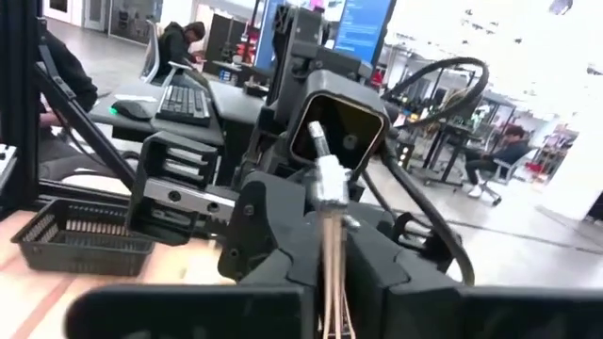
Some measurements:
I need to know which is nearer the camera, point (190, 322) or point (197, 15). point (190, 322)
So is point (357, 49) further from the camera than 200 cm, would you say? no
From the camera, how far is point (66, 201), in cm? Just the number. 46.1
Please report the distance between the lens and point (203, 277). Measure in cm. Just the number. 47.1
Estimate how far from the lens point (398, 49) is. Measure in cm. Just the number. 475.8
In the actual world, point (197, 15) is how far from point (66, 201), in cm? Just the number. 502.9
